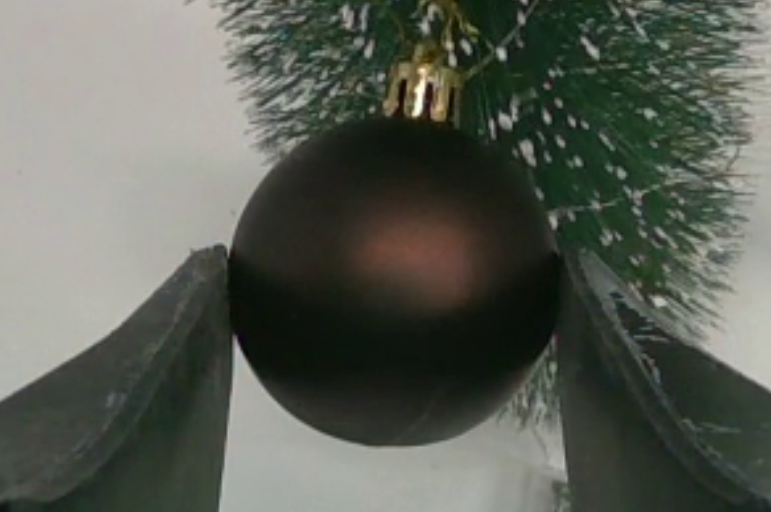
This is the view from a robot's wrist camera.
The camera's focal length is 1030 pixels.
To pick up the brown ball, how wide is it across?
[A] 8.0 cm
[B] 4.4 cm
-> B
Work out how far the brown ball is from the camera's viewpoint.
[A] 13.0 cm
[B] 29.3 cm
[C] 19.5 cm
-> A
